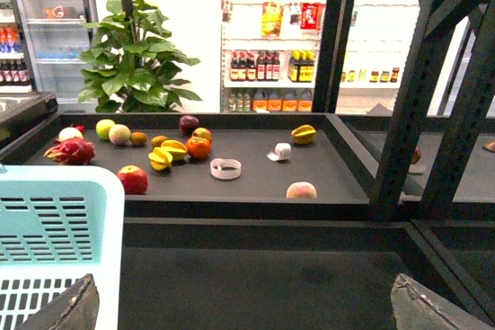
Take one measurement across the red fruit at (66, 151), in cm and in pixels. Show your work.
Physical size ≈ 14.8 cm
Edge pixels: (46, 151), (93, 151)
Size in pixels = 93 - 46 = 47 px
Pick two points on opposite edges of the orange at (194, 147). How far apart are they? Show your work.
Physical size ≈ 8.4 cm
Edge pixels: (186, 147), (210, 147)
Size in pixels = 210 - 186 = 24 px
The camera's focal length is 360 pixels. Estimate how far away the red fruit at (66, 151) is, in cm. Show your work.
Distance from the camera = focal length × physical size / size in pixels = 360 × 14.8 / 47 = 113.4 cm
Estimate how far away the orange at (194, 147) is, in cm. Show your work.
Distance from the camera = focal length × physical size / size in pixels = 360 × 8.4 / 24 = 126.0 cm
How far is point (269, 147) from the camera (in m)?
1.322
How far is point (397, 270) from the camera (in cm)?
75.0
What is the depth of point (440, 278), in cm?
65.5
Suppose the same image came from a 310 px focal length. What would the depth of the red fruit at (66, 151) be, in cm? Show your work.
Distance from the camera = focal length × physical size / size in pixels = 310 × 14.8 / 47 = 97.6 cm
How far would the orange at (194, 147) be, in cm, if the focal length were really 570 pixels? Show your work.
Distance from the camera = focal length × physical size / size in pixels = 570 × 8.4 / 24 = 199.5 cm
